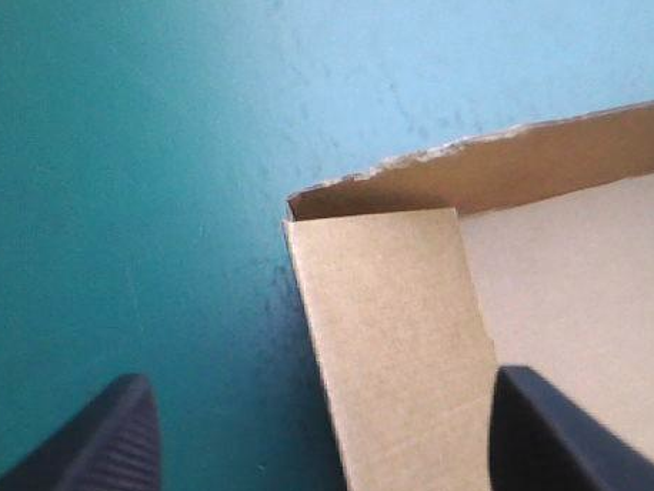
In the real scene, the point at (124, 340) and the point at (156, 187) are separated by 7 centimeters, point to point.
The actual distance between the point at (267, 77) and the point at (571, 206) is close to 16 centimeters.
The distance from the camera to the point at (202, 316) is 34 centimeters.
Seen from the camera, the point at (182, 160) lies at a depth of 35 centimeters.
